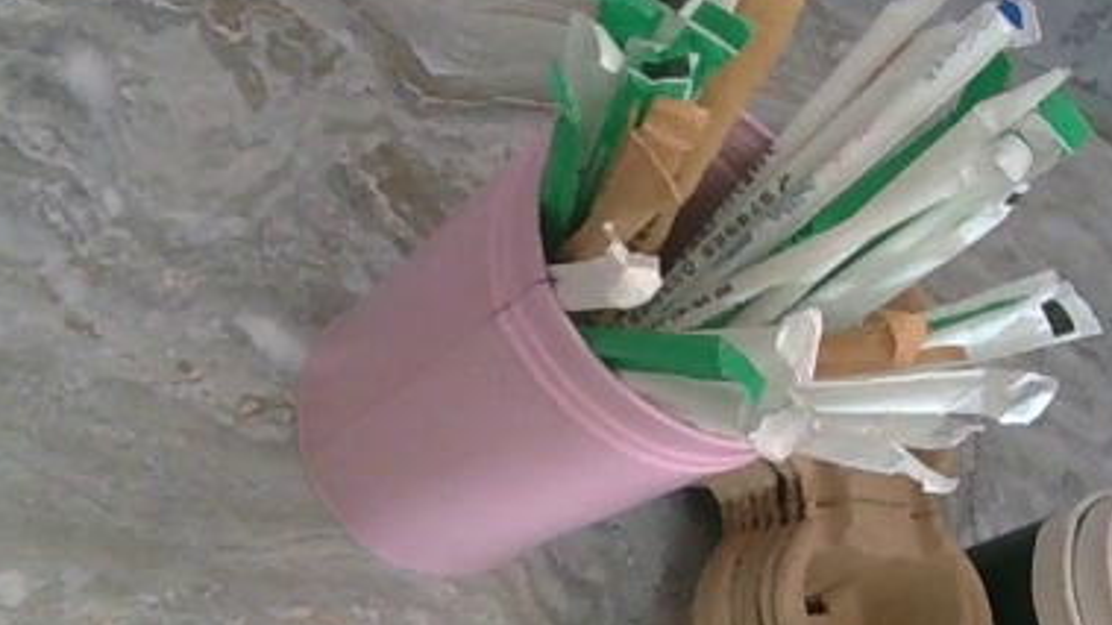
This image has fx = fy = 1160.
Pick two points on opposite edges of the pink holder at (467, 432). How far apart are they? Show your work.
Actual span ≈ 9.2 cm
Edges: (397, 270), (574, 529)
Span in the image = √((574 - 397)² + (529 - 270)²) = 314 px
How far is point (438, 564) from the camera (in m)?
0.384
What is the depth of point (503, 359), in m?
0.280
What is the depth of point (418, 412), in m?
0.318
